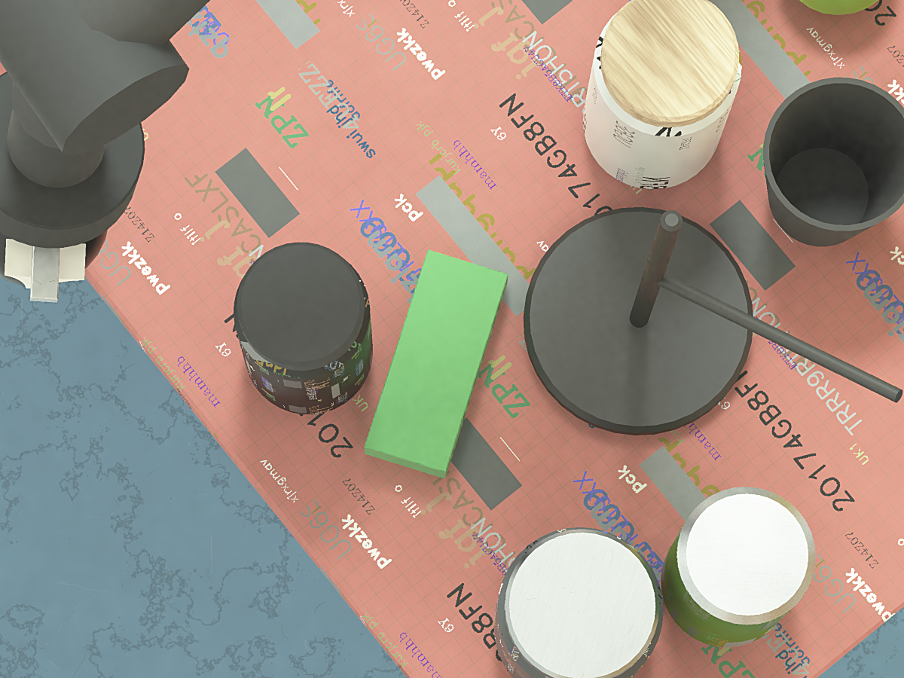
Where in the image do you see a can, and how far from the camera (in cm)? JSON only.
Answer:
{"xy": [737, 566], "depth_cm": 165.1}

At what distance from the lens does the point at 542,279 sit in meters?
1.785

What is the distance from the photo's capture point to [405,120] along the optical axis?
1.814 meters

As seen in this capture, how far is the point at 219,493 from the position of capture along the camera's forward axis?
2.702 meters

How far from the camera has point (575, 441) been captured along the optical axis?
5.854ft

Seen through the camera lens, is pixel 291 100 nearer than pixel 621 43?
No

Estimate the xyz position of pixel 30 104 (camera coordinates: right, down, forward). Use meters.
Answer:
(-0.179, -0.100, 1.478)

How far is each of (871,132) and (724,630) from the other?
271mm

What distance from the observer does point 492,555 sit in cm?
177.3

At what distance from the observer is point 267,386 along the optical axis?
5.675 ft

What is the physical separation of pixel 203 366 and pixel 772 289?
0.296m

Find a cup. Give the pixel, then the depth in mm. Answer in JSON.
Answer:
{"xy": [835, 160], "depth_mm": 1808}

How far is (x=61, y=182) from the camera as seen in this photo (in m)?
1.598

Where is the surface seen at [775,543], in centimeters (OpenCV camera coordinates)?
(15.4, 9.7, 165.3)

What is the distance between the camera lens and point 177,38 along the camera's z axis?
71.70 inches

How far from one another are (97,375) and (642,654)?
1.113 m

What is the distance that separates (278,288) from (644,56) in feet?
0.686

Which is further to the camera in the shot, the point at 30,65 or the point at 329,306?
the point at 329,306

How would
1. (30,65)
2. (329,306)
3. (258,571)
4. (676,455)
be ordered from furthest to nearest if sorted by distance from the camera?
(258,571), (676,455), (329,306), (30,65)
